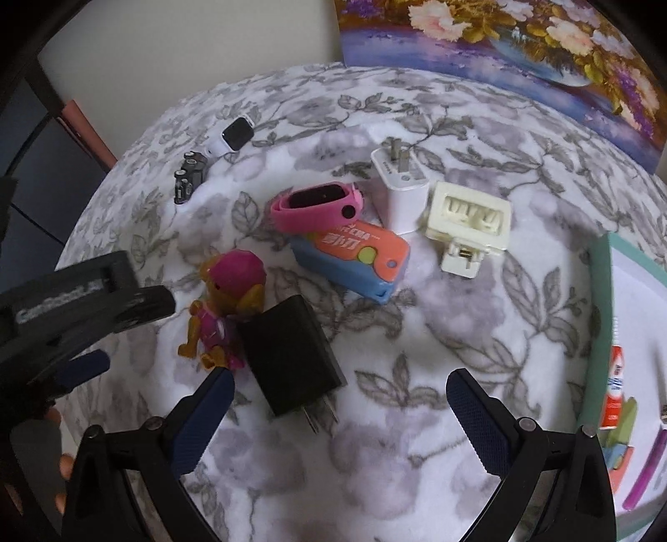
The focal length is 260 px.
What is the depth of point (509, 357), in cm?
12.1
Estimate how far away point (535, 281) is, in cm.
13.2
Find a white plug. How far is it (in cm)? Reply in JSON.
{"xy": [399, 187], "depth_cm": 12.6}
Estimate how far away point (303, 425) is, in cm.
12.9
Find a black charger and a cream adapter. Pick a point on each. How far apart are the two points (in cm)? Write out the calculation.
Black charger: at (291, 355), depth ≈ 11.7 cm
Cream adapter: at (466, 225), depth ≈ 13.7 cm
Gap in the image plane ≈ 12.1 cm
Depth gap = 13.7 - 11.7 = 2.0 cm
Distance = √(gap in the image plane² + depth gap²) = √(12.1² + 2.0²) = 12.3 cm
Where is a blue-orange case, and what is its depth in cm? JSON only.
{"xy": [354, 259], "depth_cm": 13.9}
